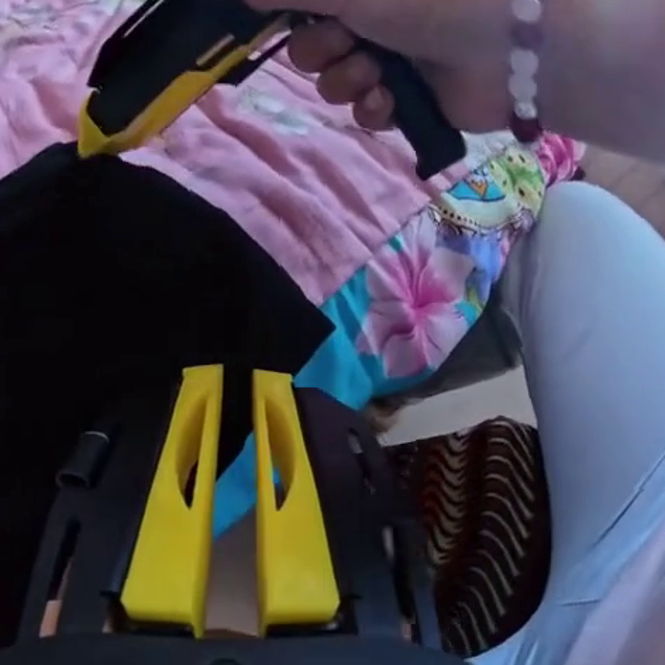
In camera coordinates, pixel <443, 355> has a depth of 33.3 cm.
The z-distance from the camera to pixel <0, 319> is 14.2 cm.
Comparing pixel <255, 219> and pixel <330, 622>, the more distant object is pixel <255, 219>.
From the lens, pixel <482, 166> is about 36.6 cm away.
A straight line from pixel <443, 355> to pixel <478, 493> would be 11.7 cm long.
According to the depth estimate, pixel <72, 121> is 22.8 cm from the camera.
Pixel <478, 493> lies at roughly 30.6 cm from the camera.
